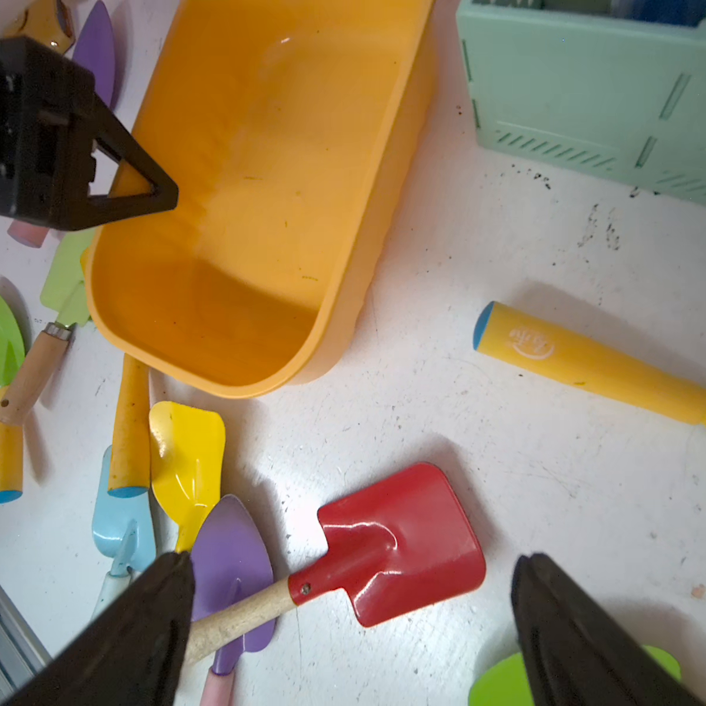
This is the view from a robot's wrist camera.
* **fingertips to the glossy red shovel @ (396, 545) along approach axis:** 9.5 centimetres.
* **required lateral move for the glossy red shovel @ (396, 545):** Right.
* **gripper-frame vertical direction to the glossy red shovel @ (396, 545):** Down.
